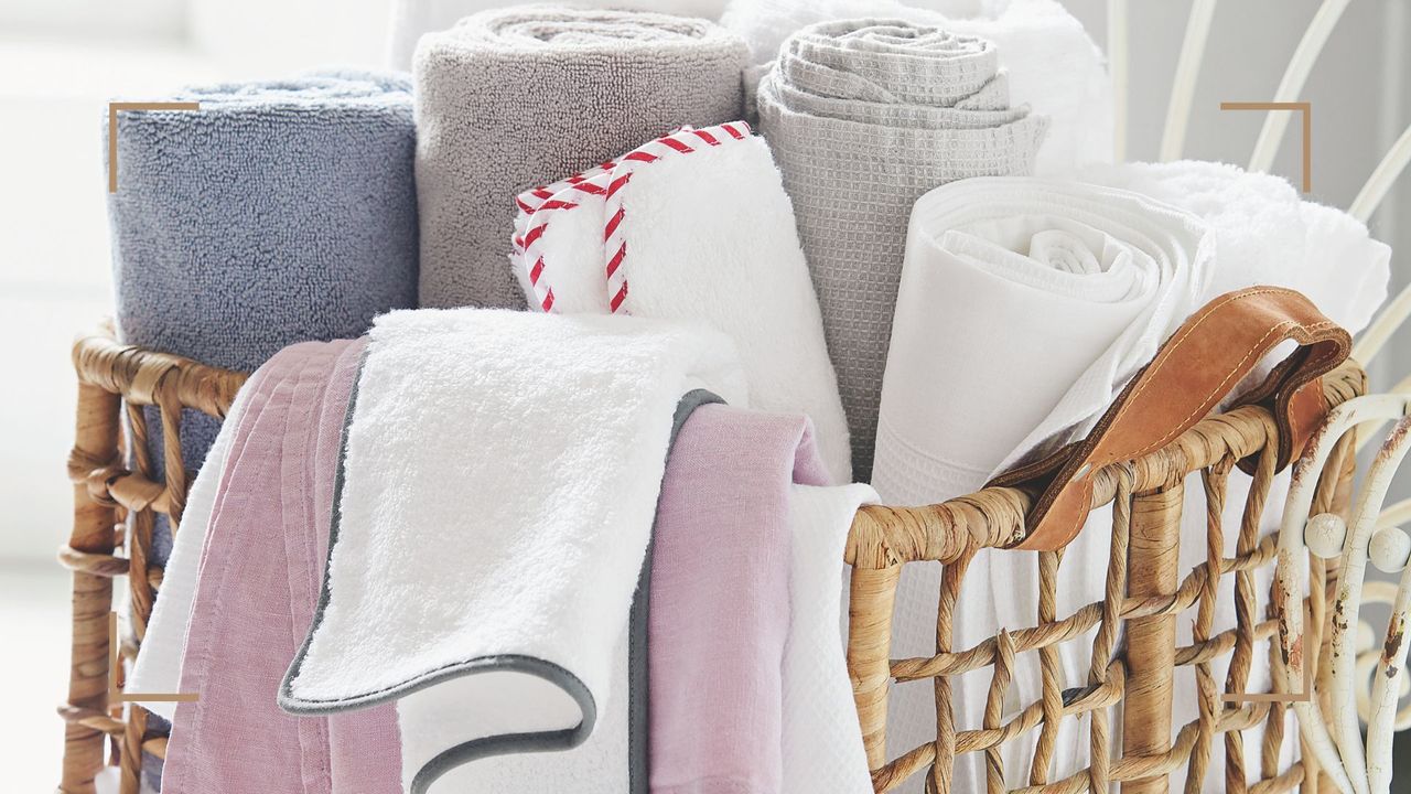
Operator: The taupe rolled towel at x=881, y=164 less wide than 60 mm? Return JSON.
Robot: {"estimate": false}
